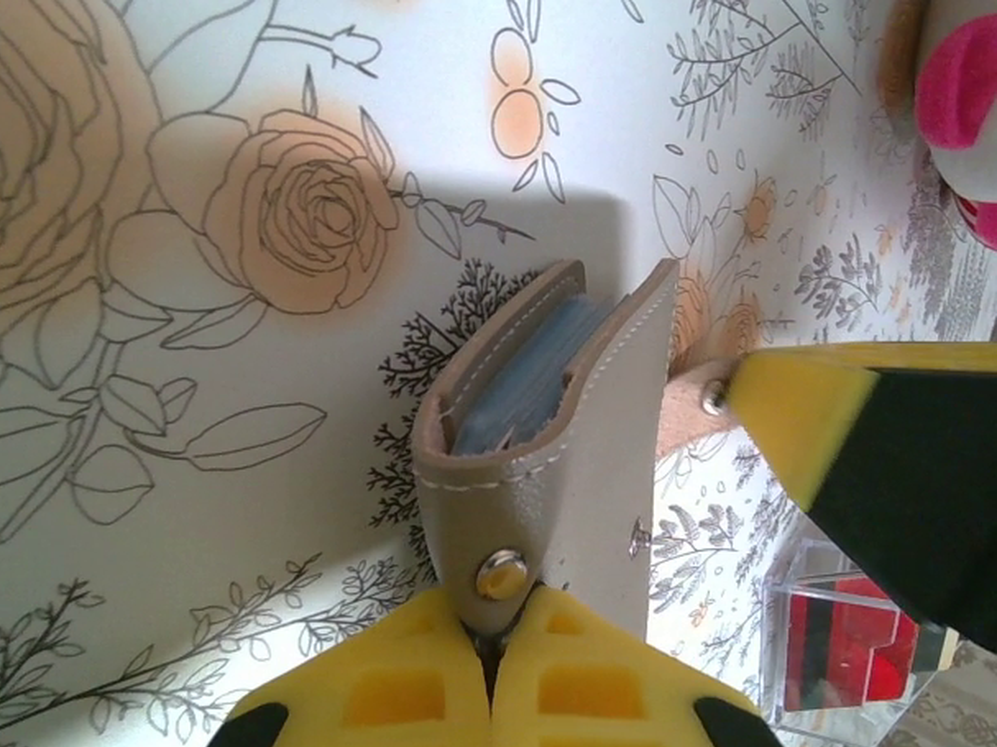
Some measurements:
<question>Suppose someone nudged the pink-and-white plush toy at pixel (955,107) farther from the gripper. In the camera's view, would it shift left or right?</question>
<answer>right</answer>
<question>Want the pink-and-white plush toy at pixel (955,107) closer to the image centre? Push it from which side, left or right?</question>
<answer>right</answer>
